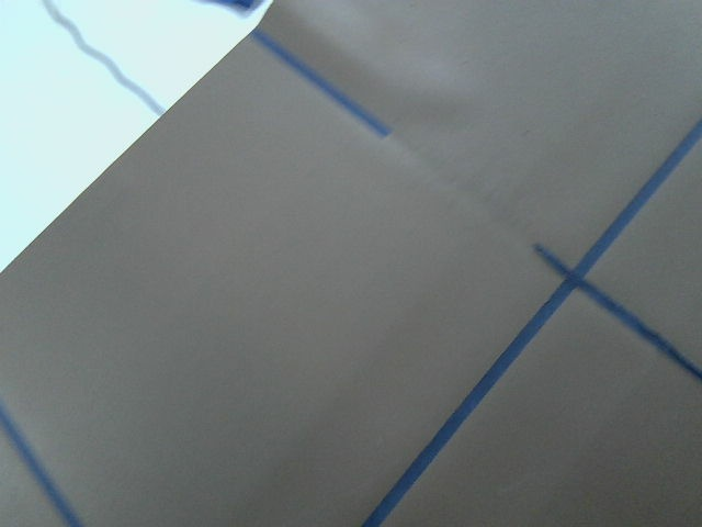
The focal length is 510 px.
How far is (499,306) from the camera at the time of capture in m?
0.41

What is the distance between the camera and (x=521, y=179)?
0.43 meters

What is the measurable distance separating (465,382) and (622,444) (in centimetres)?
11.9

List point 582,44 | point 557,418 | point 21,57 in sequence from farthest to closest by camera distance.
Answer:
point 21,57, point 582,44, point 557,418

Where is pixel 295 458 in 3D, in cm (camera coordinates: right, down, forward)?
(-4.4, 15.0, 39.9)

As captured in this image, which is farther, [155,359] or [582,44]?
[582,44]

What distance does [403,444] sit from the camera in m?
0.39

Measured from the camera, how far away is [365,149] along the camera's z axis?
0.46 metres

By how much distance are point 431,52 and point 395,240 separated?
0.19 meters

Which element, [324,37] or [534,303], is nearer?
[534,303]

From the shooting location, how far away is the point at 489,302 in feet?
1.34

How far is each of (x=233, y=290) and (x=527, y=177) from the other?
10.58 inches

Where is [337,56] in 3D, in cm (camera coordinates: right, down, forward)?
(-1.4, -20.2, 49.2)

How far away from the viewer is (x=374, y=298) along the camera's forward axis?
1.383ft

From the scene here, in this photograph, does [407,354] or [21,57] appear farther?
[21,57]

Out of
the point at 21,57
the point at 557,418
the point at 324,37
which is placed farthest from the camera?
the point at 21,57

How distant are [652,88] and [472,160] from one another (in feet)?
0.55

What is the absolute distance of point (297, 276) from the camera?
0.43 metres

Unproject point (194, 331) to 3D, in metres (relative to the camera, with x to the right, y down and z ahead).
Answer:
(-0.133, 0.055, 0.435)

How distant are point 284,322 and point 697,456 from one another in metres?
0.32

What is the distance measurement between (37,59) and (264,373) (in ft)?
1.41

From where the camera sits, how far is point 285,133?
475mm

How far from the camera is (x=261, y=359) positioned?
42.1 centimetres
